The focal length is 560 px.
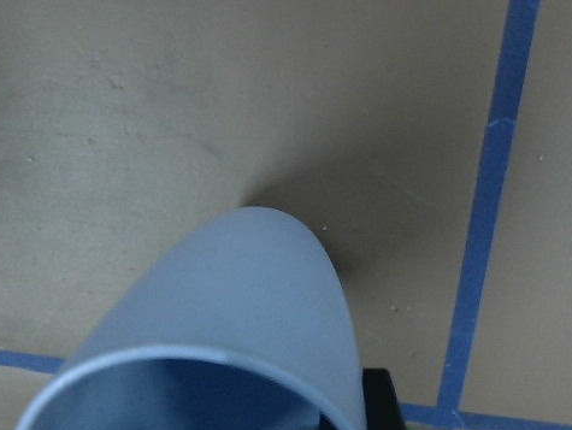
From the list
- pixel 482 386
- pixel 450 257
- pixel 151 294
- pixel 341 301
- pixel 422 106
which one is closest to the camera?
pixel 151 294

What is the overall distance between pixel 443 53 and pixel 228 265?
108mm

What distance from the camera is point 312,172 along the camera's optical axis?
21.7cm

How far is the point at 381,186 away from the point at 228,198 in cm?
6.1

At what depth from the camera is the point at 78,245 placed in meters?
0.245

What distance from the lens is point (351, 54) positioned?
0.198 m

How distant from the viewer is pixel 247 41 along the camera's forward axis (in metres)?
0.202

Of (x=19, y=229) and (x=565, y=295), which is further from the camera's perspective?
(x=19, y=229)

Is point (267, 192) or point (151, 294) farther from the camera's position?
point (267, 192)

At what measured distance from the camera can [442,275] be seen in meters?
0.225

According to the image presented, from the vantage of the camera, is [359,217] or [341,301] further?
[359,217]

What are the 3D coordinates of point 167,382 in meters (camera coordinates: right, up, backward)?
(-0.037, -0.053, -0.182)

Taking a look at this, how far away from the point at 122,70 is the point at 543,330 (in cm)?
19.7

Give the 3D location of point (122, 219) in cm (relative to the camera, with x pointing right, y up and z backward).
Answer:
(-6.8, -0.2, -23.7)

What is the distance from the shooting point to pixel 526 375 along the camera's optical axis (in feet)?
0.776

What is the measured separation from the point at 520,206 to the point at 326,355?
0.388 feet

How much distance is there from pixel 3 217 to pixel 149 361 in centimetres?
11.3

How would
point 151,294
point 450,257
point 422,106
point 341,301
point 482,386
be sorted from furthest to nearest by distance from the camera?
point 482,386 > point 450,257 > point 422,106 > point 341,301 > point 151,294

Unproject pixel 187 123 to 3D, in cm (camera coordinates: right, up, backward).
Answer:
(-3.8, 3.5, -21.7)

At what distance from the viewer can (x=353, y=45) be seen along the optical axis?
19.7 centimetres

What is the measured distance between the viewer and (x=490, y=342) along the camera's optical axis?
0.765 feet

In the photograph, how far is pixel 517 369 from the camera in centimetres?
23.6

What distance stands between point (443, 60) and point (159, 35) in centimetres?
10.3
